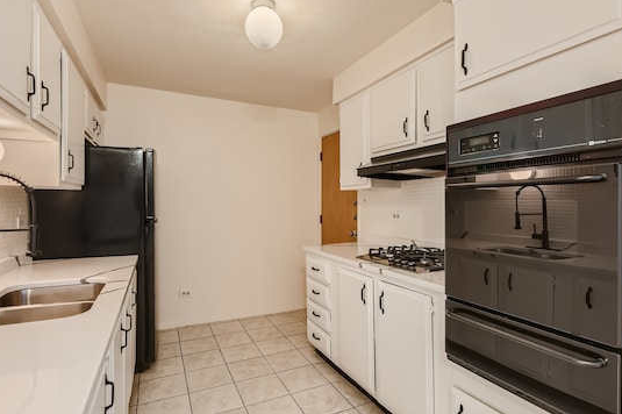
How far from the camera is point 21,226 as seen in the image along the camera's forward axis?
7.42 feet

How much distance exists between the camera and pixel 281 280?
4056 mm

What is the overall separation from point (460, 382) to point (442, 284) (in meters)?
0.43

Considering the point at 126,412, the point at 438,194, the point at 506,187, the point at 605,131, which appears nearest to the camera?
the point at 605,131

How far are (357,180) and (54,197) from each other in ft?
7.60

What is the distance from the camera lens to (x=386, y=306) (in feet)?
6.53

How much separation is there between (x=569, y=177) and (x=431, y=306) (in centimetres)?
87

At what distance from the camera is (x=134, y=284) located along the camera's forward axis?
2.28m

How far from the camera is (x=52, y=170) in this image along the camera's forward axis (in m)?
1.79

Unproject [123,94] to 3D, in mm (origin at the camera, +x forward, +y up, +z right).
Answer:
(3303, 1128, -1883)

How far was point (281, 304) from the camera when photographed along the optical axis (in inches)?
160

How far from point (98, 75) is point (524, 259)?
3.25 meters

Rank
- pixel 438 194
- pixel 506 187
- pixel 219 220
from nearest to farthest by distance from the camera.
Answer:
pixel 506 187
pixel 438 194
pixel 219 220

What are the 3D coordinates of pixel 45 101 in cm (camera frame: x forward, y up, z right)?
(151, 49, -123)

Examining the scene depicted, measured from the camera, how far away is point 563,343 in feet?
3.59

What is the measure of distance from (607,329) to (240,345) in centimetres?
277

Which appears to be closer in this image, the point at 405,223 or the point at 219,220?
the point at 405,223

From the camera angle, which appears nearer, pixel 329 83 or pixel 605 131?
pixel 605 131

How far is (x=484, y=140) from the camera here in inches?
52.8

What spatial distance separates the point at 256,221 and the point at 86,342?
114 inches

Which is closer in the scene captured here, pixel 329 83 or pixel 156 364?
pixel 156 364

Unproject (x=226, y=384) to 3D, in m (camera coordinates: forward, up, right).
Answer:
(2.44, -1.31, -0.63)

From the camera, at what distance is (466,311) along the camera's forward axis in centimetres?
144
